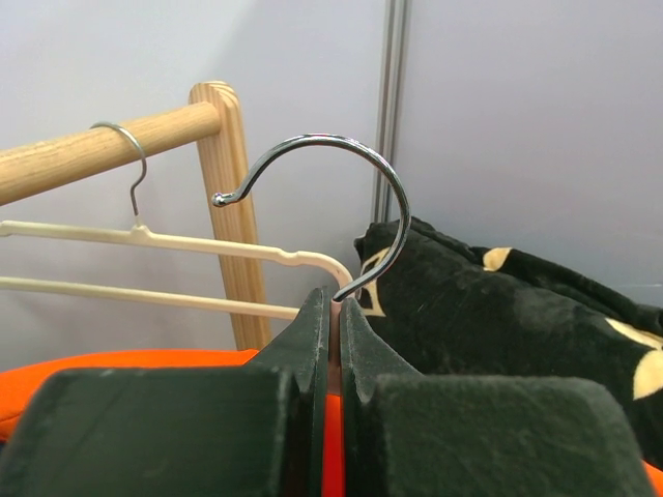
[INFO] camera proximity pixel column 404, row 316 vs pixel column 155, row 134: pixel column 155, row 134
[INFO] pixel column 98, row 401 range from camera: 0.032m
[INFO] depth reading for pixel column 144, row 35: 0.427m
[INFO] depth gap pixel column 212, row 259 vs pixel column 569, row 404: 0.569m
[INFO] pixel column 466, row 86 depth value: 0.631m
[INFO] Euclidean pixel column 98, row 401–pixel column 155, row 134: 0.295m
